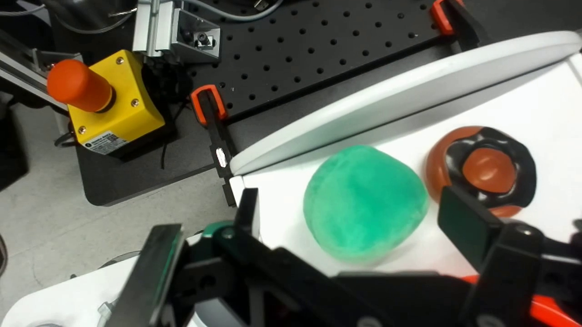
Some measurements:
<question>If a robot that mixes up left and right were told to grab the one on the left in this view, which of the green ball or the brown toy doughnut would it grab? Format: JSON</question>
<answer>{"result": "the brown toy doughnut"}</answer>
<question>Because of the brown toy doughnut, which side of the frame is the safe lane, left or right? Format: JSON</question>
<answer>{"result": "left"}</answer>
